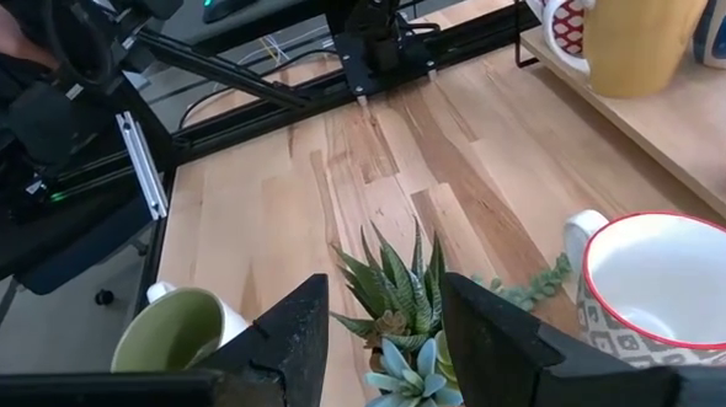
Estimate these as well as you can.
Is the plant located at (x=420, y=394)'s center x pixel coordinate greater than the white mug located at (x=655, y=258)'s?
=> no
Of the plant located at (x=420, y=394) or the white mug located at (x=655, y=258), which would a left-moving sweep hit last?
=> the plant
